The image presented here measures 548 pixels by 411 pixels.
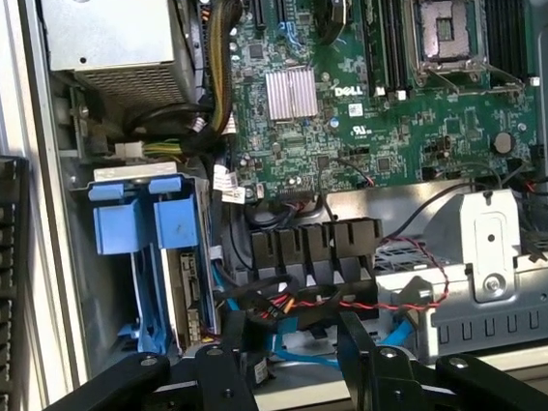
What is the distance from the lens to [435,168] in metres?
0.358

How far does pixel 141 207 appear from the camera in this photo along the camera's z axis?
221 mm

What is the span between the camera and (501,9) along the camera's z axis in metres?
0.371

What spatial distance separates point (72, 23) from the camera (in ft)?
0.623

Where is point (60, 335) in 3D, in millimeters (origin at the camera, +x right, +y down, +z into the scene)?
(-208, 126, 361)

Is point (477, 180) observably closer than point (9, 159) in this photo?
No

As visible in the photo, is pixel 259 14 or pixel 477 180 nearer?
pixel 259 14

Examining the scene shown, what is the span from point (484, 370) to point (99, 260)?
206mm

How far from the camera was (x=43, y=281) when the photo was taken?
1.165 feet

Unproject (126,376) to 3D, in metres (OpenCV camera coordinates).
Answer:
(-0.036, 0.041, 0.090)

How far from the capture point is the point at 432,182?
38.3 centimetres

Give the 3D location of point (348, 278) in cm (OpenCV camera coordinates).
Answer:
(5.5, 5.5, 28.4)

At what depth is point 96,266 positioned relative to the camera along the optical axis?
0.729 feet

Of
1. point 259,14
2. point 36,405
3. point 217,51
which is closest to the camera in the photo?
point 217,51

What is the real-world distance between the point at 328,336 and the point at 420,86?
0.819 feet

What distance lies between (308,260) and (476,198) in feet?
0.448

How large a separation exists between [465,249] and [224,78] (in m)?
0.220

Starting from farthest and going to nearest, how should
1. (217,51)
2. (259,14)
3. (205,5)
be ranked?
(259,14) > (205,5) > (217,51)

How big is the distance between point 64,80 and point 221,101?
10.3 cm

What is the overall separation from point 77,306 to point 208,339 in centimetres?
7.3

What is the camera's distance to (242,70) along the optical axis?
0.346 m

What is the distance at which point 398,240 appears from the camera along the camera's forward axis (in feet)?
1.206

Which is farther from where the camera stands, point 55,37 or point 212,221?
point 212,221
